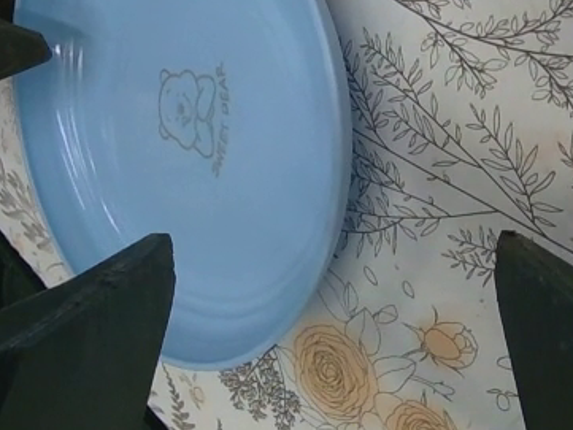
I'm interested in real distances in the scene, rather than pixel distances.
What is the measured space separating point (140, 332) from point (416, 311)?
10.9 centimetres

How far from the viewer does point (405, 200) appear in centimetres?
20.1

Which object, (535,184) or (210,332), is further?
(210,332)

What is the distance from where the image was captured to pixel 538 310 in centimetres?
11.4

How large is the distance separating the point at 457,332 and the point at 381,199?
0.050 meters

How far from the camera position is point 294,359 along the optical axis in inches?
10.05

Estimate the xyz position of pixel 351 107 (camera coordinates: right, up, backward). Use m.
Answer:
(0.022, 0.036, -0.207)

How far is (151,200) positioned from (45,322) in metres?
0.198

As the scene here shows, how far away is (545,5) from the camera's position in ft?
0.513

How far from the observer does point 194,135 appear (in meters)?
0.259

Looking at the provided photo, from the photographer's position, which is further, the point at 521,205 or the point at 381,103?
the point at 381,103

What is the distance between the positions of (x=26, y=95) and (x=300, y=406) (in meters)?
0.192

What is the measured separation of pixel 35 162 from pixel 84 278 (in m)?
0.217

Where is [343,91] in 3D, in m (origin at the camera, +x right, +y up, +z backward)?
(0.017, 0.037, -0.182)

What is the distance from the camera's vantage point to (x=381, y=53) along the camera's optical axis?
7.66 inches

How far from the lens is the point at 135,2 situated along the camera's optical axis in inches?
10.54

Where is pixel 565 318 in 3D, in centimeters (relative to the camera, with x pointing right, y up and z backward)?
(4.6, -1.7, -10.0)

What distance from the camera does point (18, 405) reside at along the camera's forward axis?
82 millimetres

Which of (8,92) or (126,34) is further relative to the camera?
(8,92)

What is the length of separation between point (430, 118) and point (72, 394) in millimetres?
131

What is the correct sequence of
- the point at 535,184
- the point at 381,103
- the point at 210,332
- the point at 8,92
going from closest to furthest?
the point at 535,184
the point at 381,103
the point at 210,332
the point at 8,92

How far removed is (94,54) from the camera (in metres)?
0.294

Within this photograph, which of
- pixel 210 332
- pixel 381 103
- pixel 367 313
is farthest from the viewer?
pixel 210 332
